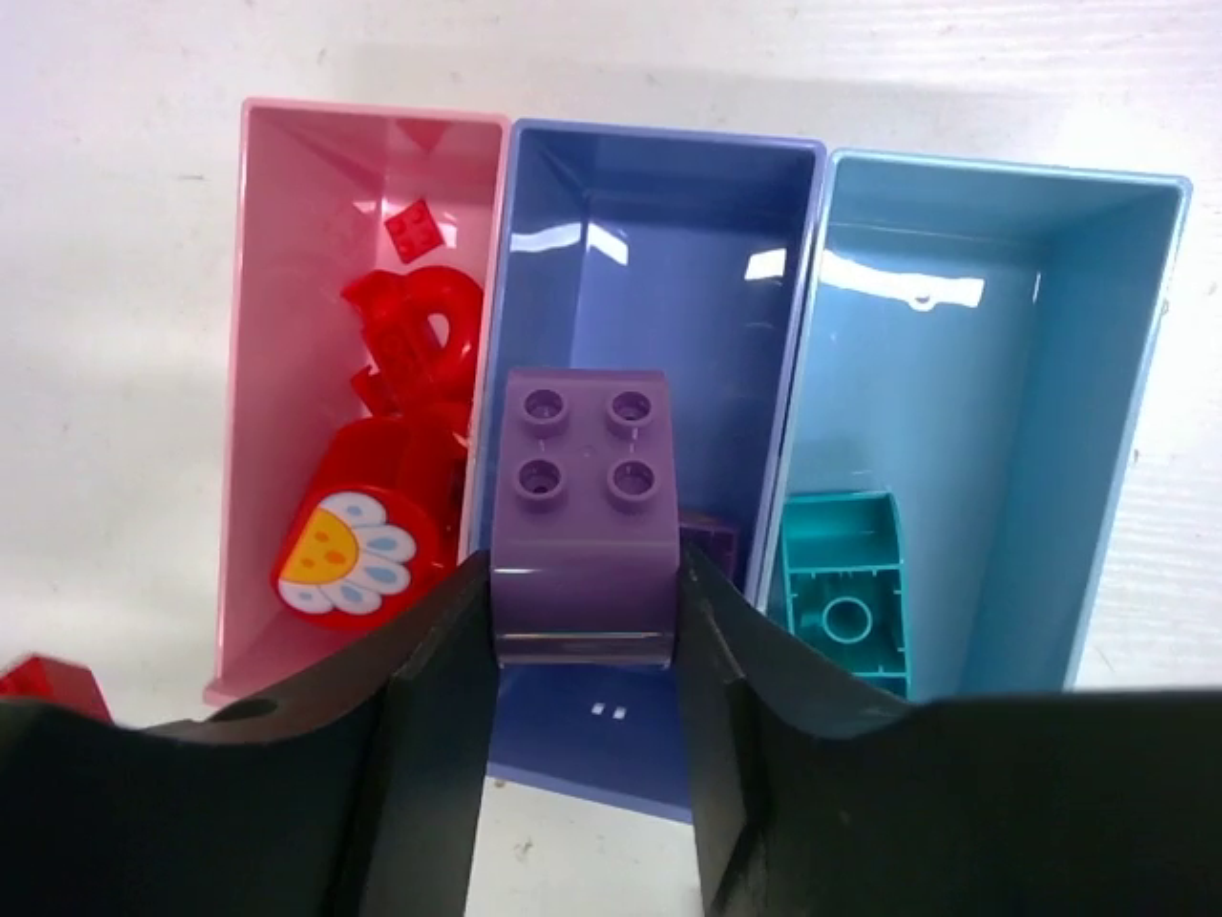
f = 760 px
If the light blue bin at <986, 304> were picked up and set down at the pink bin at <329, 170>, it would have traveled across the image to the left.
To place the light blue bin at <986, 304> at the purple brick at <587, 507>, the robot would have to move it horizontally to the left in the image.
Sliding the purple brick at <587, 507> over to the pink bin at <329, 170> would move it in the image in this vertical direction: up.
